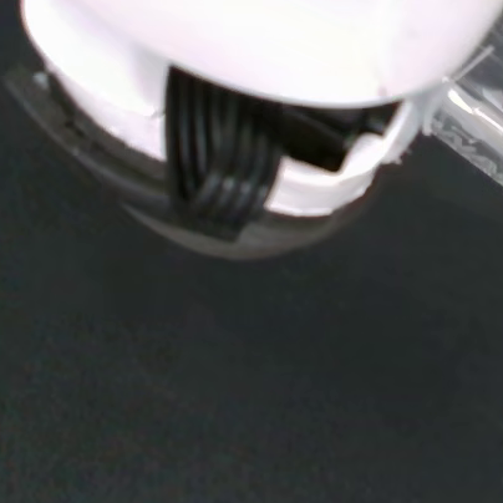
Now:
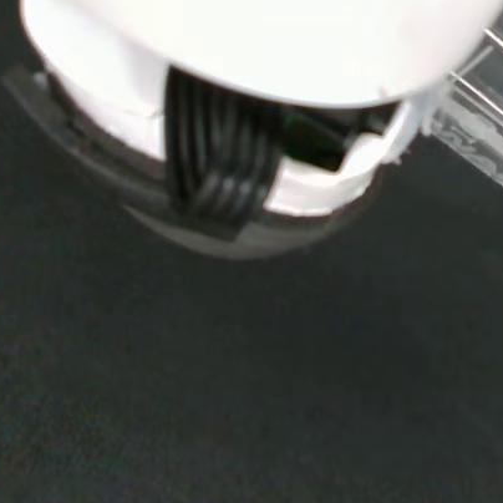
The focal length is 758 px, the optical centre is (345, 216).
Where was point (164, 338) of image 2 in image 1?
[184, 350]
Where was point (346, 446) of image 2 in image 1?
[372, 458]
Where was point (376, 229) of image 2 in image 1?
[394, 236]
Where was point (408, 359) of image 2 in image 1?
[433, 367]
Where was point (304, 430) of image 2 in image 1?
[328, 442]
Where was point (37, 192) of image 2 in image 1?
[56, 209]
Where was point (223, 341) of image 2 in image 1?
[243, 353]
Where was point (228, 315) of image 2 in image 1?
[247, 327]
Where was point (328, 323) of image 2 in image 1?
[348, 332]
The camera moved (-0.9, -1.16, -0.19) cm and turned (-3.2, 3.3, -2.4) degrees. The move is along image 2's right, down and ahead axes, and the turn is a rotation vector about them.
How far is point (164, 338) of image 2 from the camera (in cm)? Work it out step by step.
Match in image 1: (184, 350)
Lens distortion: small
With the camera's turn undone = (184, 350) rotated by (3.2, -3.3, 2.4) degrees = (135, 301)
Parallax in y = 301 − 338 = -37 px
Pixels from centre = 301 − 216 = 85 px
Depth = (focal length × move down − pixels from centre × move ahead) / parallax = (758 × (-1.16) − 85 × (-0.19)) / (-37) = (-879.28 − (-16.15)) / (-37) = -863.13 / (-37) = 23.3 cm
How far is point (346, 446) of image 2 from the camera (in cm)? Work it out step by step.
Match in image 1: (372, 458)
Lens distortion: small
With the camera's turn undone = (372, 458) rotated by (3.2, -3.3, 2.4) degrees = (319, 412)
Parallax in y = 412 − 446 = -34 px
Pixels from centre = 412 − 216 = 196 px
Depth = (focal length × move down − pixels from centre × move ahead) / parallax = (758 × (-1.16) − 196 × (-0.19)) / (-34) = (-879.28 − (-37.24)) / (-34) = -842.04 / (-34) = 24.8 cm
